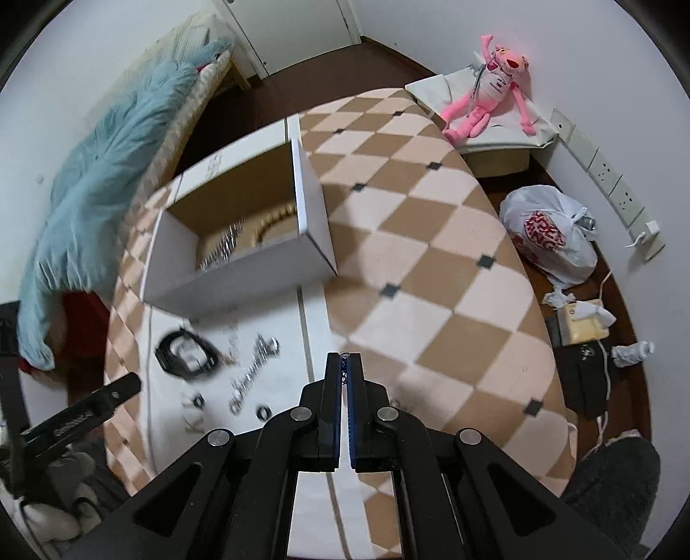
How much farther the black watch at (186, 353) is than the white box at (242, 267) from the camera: 0.061 meters.
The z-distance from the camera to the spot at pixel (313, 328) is 0.220 meters.
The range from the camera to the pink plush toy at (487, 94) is 0.520 meters.
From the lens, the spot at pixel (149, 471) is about 0.208 meters away.
